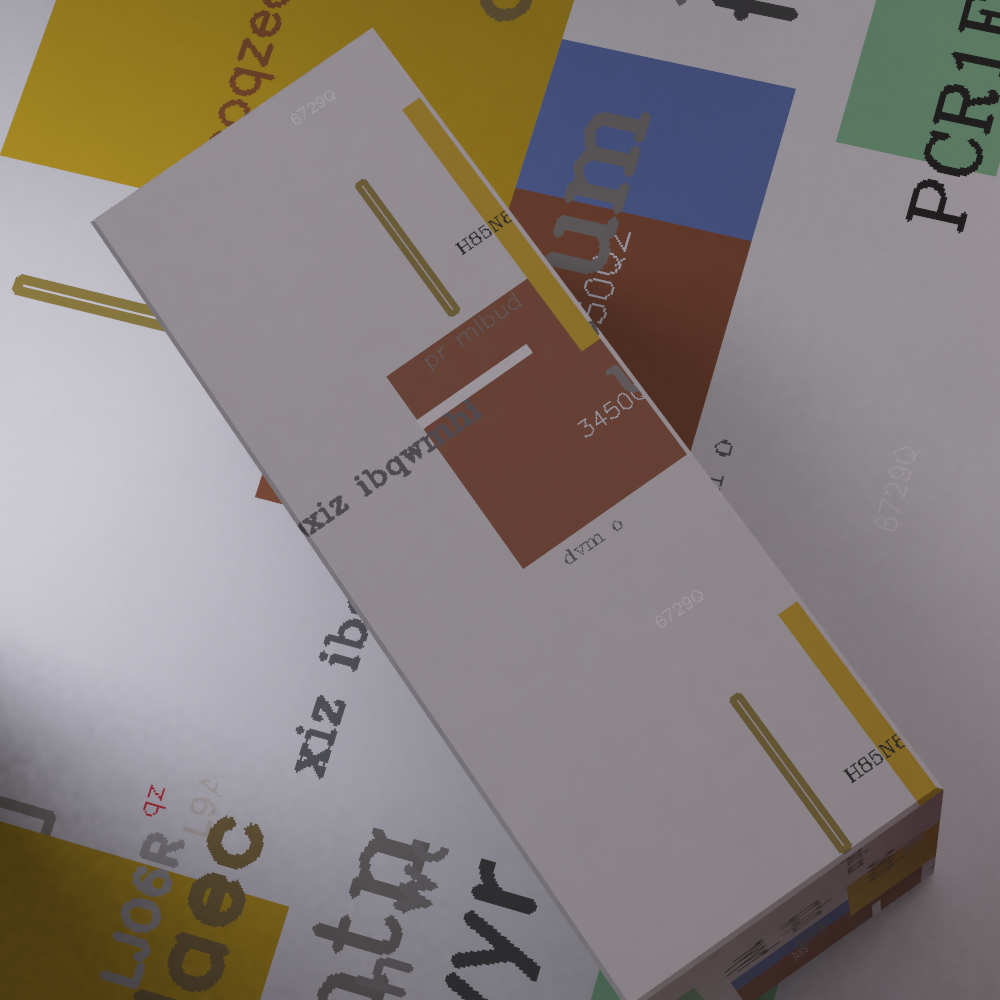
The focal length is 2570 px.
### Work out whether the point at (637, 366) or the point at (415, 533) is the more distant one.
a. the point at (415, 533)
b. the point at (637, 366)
b. the point at (637, 366)

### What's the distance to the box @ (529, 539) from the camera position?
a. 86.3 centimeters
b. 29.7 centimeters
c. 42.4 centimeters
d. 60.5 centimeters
c. 42.4 centimeters

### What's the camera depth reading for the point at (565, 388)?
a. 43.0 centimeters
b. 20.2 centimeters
a. 43.0 centimeters

